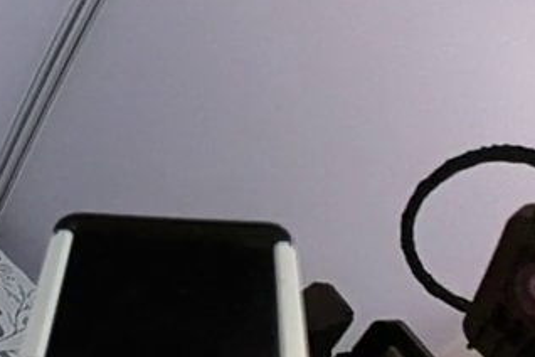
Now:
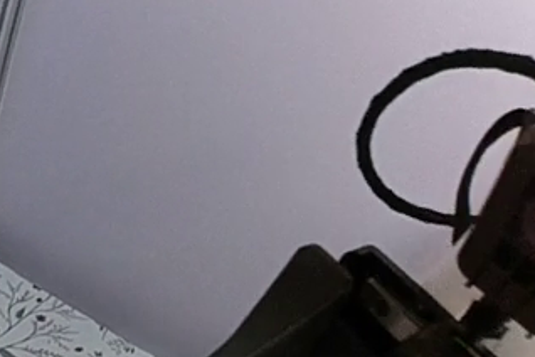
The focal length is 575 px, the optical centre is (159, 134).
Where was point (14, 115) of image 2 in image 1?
[60, 123]
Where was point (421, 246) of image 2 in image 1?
[435, 334]
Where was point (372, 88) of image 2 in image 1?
[421, 172]
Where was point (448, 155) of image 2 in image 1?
[480, 251]
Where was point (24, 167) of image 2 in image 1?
[59, 176]
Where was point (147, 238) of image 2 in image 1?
hidden
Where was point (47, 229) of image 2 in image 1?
hidden
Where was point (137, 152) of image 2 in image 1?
[177, 186]
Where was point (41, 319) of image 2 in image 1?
hidden
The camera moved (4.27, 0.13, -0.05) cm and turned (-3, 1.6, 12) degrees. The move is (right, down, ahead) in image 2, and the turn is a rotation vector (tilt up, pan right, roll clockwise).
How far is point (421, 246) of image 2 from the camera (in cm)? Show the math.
Match in image 1: (435, 334)
Lens distortion: too large to triangulate
Depth by eye ≈ 64.9 cm
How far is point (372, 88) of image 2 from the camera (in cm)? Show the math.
Match in image 1: (421, 172)
Lens distortion: too large to triangulate
Depth by eye ≈ 65.1 cm
